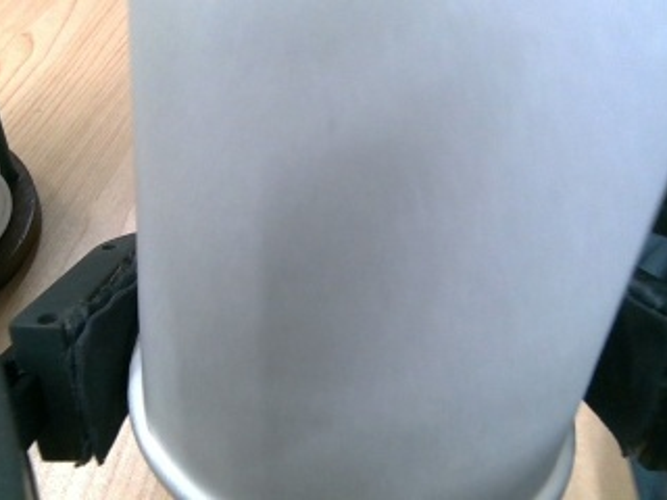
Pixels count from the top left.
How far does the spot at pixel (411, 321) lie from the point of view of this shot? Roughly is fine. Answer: 5 centimetres
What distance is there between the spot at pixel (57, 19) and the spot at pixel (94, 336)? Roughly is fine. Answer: 30 centimetres
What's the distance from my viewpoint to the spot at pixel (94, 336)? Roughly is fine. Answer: 7 centimetres
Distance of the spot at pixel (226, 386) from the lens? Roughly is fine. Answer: 5 centimetres
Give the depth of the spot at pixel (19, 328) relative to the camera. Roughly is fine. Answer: 6 centimetres
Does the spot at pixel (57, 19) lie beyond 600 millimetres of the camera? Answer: no
